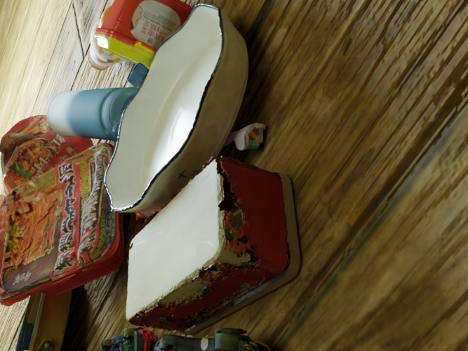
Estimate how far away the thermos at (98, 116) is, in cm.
79.8
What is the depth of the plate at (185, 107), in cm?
59.4
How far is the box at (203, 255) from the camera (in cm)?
50.1
